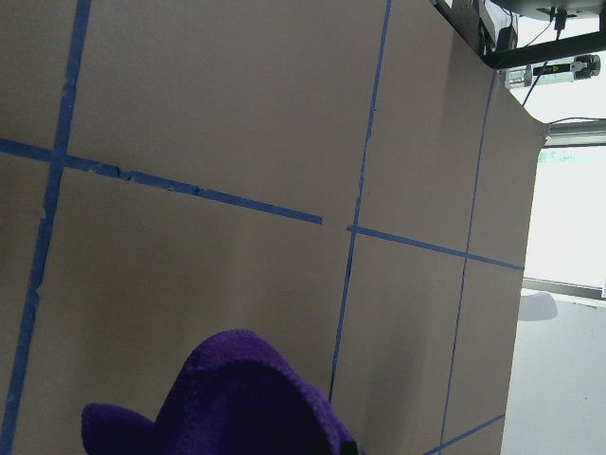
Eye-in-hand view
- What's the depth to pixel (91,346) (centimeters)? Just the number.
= 37.2
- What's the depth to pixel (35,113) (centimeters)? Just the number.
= 32.9
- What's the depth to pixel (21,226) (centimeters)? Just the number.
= 32.8
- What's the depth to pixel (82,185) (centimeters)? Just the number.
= 35.7
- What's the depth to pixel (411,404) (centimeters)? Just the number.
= 80.1
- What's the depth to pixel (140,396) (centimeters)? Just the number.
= 40.9
